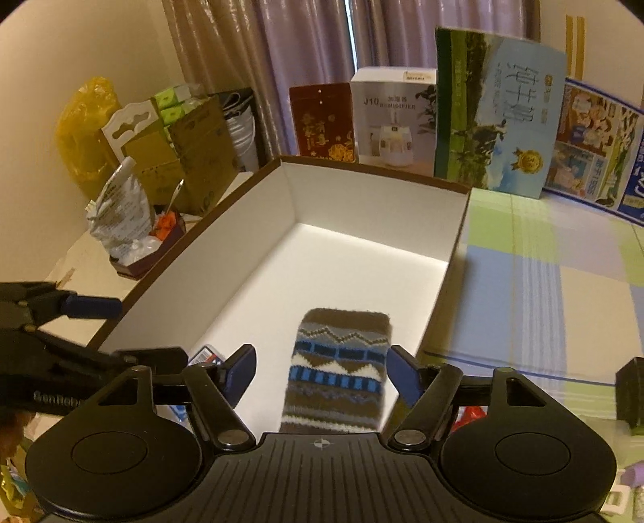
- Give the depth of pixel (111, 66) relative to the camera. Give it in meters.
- about 0.965 meters
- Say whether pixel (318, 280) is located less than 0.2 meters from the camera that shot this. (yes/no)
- no
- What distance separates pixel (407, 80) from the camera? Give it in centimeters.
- about 36.5 centimeters
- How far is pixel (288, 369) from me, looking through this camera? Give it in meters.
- about 0.298 meters
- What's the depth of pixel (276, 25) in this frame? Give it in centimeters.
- about 101.5 centimeters
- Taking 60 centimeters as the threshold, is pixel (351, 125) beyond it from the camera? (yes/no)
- no
